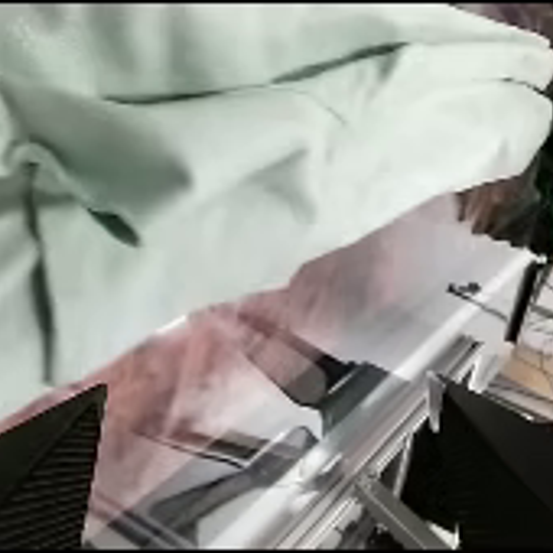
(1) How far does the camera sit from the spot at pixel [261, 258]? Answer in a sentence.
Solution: Its depth is about 43.3 cm.
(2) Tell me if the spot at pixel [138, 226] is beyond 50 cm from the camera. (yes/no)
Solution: No.
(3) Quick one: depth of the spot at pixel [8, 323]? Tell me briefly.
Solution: Approximately 30.3 cm.
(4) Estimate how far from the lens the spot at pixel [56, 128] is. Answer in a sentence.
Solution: It's about 29.3 cm away.
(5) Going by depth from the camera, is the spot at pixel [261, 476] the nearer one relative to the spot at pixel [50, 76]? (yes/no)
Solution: No.
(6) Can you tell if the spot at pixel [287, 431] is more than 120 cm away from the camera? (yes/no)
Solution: No.
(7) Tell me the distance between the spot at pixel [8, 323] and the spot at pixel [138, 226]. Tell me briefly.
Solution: About 7.0 cm, straight-line.
